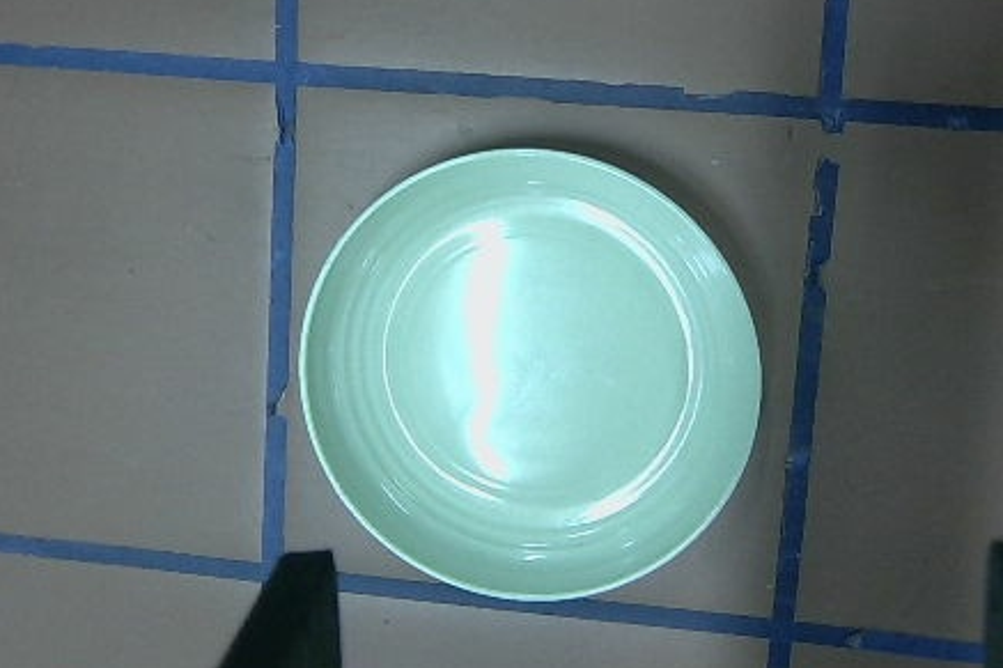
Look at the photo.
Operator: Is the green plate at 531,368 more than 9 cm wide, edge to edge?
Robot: yes
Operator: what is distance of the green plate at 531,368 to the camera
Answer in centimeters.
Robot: Its depth is about 48.3 cm.
